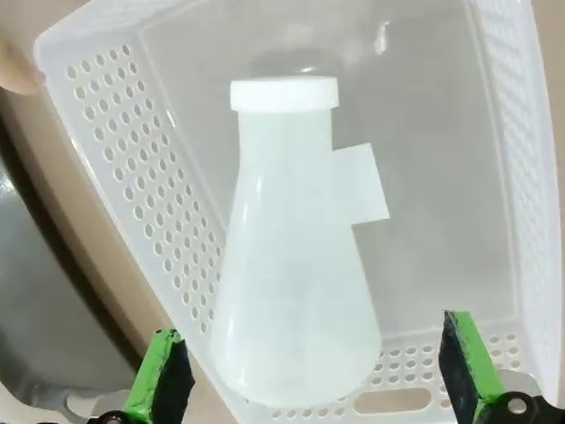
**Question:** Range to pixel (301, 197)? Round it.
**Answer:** 0.21 m

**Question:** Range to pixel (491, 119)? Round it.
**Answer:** 0.23 m

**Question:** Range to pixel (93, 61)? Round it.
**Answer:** 0.22 m

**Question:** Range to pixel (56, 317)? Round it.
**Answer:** 0.41 m

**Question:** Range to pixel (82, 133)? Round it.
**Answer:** 0.21 m

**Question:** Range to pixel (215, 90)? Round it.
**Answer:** 0.26 m

